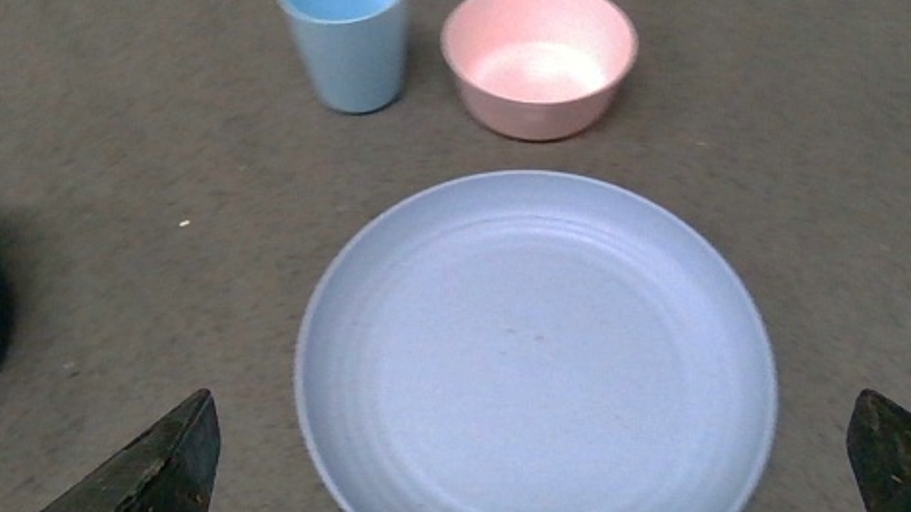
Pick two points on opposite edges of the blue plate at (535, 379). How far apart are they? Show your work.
Real size: about 22.0 cm
Edges: (294, 387), (776, 387)
Size in the image = 776 - 294 = 482 px
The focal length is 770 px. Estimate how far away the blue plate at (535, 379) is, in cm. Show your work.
Distance from the camera = focal length * real size / size in the image = 770 * 22.0 / 482 = 35.1 cm
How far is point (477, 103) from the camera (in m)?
0.472
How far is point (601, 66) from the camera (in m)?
0.505
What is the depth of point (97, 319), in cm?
41.6
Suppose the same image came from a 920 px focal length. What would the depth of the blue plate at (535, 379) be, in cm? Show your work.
Distance from the camera = focal length * real size / size in the image = 920 * 22.0 / 482 = 42.0 cm
